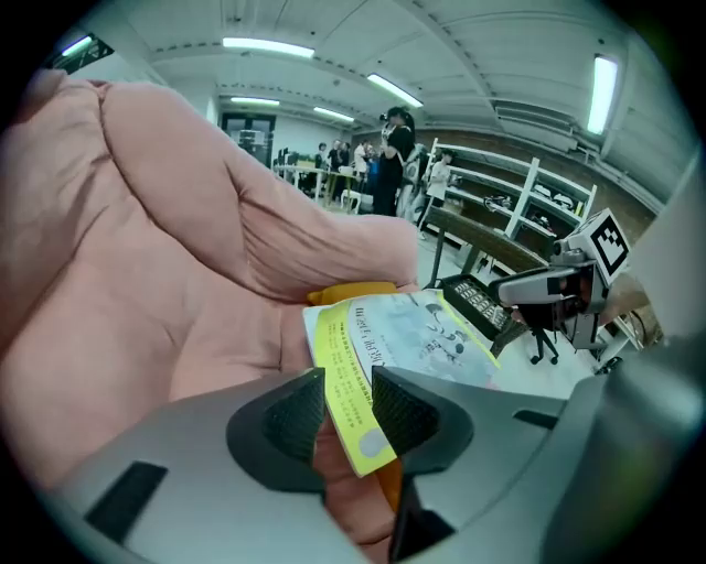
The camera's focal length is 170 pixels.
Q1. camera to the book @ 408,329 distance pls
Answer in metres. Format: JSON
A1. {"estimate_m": 0.228}

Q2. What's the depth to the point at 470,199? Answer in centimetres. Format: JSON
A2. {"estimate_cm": 253.2}

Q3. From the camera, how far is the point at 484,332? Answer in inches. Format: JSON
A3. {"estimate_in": 22.7}

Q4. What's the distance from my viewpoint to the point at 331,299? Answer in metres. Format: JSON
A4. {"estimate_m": 0.291}

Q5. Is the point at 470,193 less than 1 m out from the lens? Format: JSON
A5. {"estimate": false}

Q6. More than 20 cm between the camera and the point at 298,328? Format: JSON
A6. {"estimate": true}

